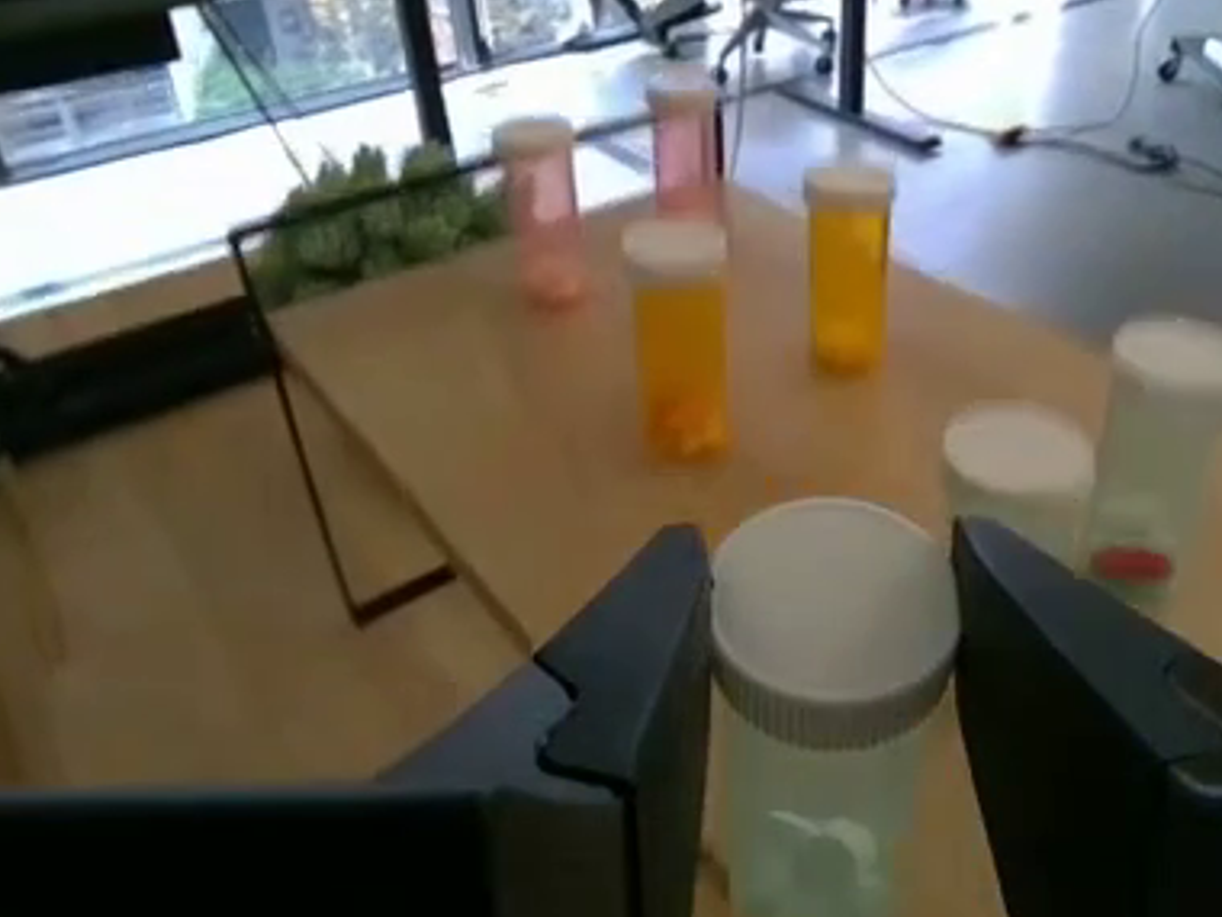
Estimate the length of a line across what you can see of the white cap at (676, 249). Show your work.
True span ≈ 2.5 cm
Endpoints: (625, 249), (725, 249)
Span in pixels = 725 - 625 = 100 px
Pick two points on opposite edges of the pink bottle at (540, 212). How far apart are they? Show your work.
True span ≈ 6.3 cm
Endpoints: (532, 120), (549, 306)
Span in pixels = sqrt((549 - 532)^2 + (306 - 120)^2) = 187 px
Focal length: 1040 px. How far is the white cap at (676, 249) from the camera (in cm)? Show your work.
Distance from the camera = focal length * true span / span in pixels = 1040 * 2.5 / 100 = 26.0 cm
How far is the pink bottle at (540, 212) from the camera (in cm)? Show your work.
Distance from the camera = focal length * true span / span in pixels = 1040 * 6.3 / 187 = 35.0 cm
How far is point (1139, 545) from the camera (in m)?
0.224
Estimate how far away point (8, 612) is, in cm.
45.1
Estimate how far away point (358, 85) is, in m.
3.612
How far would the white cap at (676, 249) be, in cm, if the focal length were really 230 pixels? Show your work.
Distance from the camera = focal length * true span / span in pixels = 230 * 2.5 / 100 = 5.8 cm
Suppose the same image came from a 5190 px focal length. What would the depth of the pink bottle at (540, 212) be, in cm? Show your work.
Distance from the camera = focal length * true span / span in pixels = 5190 * 6.3 / 187 = 174.9 cm
